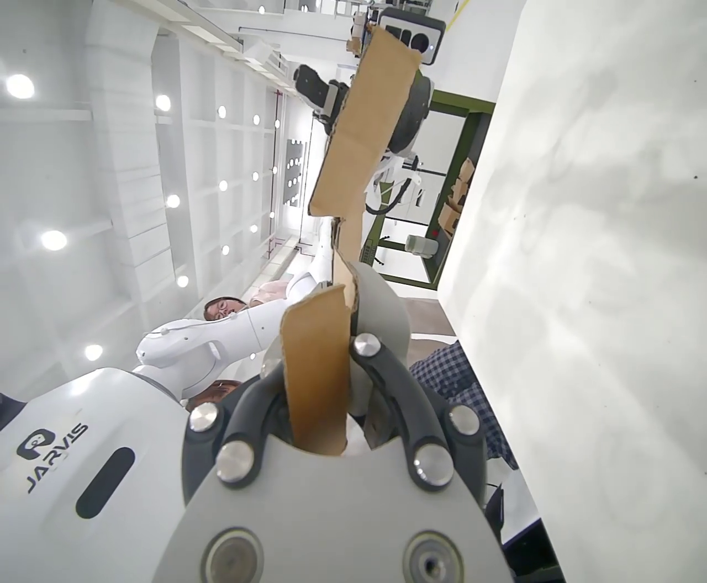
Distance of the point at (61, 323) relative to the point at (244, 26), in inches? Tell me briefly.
As the crow flies, the point at (244, 26) to the point at (61, 323) is 210.6 in.

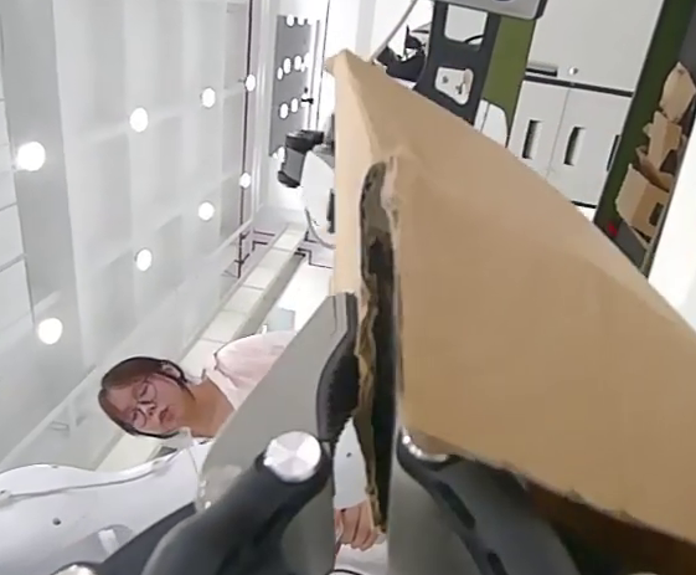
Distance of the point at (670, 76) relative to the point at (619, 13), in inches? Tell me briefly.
As the crow flies, the point at (619, 13) to the point at (670, 76) is 18.1 in.

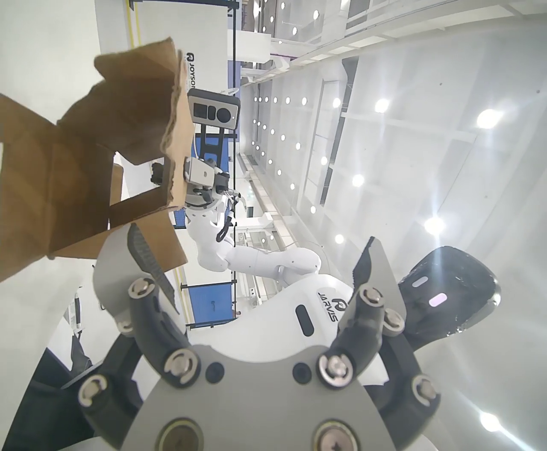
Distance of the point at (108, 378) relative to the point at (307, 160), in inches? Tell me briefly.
As the crow flies, the point at (307, 160) to the point at (108, 378) is 288.4 in.

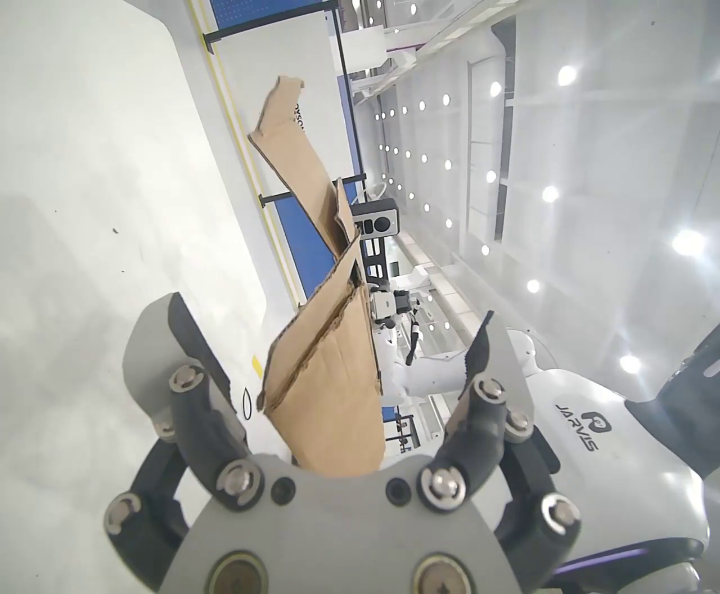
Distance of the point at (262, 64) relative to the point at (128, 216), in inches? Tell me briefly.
As the crow flies, the point at (128, 216) to the point at (262, 64) is 110.5 in.

